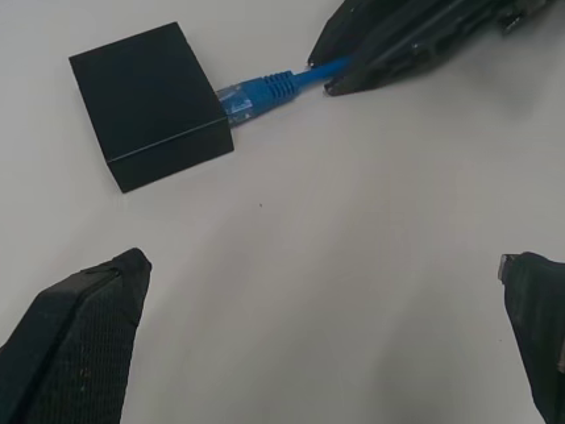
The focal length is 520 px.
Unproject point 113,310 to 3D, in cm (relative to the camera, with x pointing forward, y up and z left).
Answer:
(8.4, -1.6, 2.8)

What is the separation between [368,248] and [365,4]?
0.096 meters

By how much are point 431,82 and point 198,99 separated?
0.087 metres

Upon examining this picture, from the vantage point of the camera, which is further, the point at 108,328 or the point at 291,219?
the point at 291,219

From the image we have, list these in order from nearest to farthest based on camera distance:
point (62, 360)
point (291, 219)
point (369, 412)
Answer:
point (62, 360) → point (369, 412) → point (291, 219)

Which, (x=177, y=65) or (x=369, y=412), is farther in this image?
(x=177, y=65)

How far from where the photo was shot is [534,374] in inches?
3.39

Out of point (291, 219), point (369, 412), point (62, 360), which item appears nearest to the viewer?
point (62, 360)

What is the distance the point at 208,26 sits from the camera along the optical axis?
0.225 meters

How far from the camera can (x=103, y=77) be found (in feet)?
0.638

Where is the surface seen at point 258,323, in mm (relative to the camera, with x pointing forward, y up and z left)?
(155, -33, 7)

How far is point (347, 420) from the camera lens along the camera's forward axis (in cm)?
14.0

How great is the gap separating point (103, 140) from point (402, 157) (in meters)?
0.103

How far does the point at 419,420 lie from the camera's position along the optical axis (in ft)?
0.452

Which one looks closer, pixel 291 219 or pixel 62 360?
pixel 62 360

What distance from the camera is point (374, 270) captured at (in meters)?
0.162

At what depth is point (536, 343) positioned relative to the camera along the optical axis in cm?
8.5

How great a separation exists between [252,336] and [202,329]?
0.049ft

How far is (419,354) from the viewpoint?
0.146m

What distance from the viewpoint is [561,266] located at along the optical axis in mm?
87

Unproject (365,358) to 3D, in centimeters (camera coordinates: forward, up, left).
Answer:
(14.8, -4.2, -2.4)

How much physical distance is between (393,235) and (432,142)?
0.040 m

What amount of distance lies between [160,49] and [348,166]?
3.40 inches
